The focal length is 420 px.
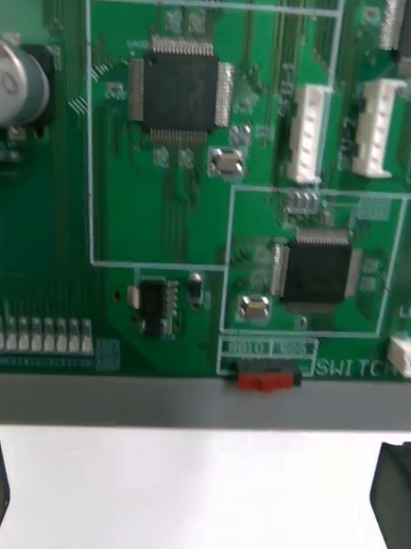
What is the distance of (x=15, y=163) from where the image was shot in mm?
56

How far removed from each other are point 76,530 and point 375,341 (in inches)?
10.42

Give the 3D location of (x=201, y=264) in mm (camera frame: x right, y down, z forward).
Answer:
(-1, -2, 64)

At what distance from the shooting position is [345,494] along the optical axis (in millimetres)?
268

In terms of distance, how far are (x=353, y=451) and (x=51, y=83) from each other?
0.264 m

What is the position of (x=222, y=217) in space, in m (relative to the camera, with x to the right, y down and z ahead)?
(0.002, -0.008, 0.061)

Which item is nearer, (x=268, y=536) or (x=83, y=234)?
(x=83, y=234)

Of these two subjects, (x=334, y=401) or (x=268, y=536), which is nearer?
(x=334, y=401)

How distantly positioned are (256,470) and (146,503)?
0.071 m

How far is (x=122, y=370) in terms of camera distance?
0.229 feet

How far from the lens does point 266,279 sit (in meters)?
0.065

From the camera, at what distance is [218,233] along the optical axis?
0.062 m

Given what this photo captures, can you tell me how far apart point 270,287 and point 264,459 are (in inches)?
8.74

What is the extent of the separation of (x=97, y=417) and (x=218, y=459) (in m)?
0.205

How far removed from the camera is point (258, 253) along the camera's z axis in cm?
6.3

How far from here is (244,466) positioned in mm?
260

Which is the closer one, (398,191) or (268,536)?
(398,191)

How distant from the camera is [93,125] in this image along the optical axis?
55mm

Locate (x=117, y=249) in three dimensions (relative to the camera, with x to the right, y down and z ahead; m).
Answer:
(-0.013, -0.004, 0.062)

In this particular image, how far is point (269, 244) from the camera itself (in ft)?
0.207
